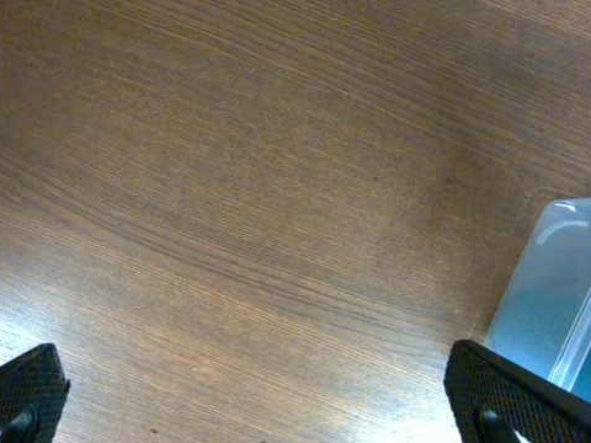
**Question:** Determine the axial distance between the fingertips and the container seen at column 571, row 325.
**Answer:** 9.3 cm

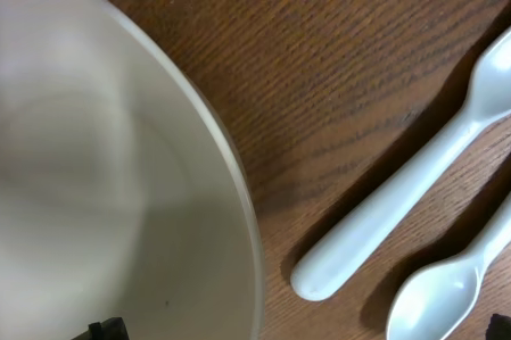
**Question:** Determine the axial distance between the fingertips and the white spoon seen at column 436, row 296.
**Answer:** 6.0 cm

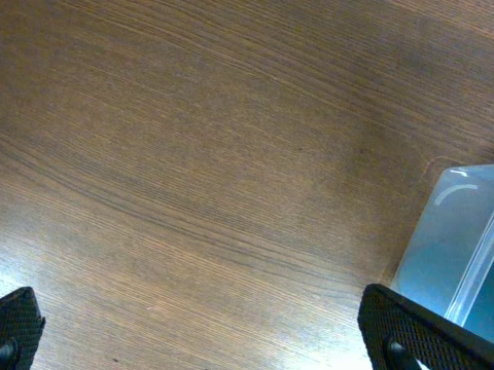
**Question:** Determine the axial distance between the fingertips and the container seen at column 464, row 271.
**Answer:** 9.3 cm

